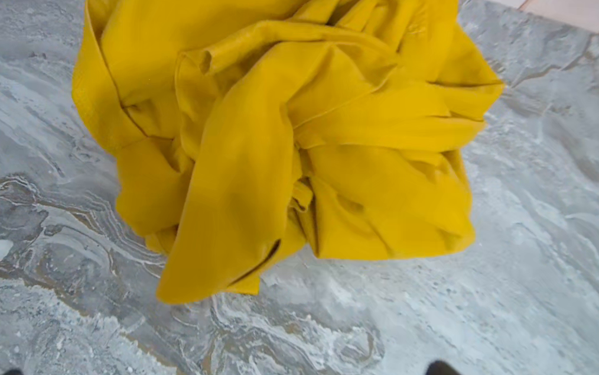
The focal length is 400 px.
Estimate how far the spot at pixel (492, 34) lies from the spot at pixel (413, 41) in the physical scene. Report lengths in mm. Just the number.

159

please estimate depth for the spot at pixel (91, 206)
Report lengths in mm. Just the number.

222

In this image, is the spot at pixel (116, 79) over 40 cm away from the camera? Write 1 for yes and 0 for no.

0

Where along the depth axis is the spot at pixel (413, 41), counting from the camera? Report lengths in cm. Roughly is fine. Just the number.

24

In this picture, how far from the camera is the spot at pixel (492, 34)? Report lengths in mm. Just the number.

358

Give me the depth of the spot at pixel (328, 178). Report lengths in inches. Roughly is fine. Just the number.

9

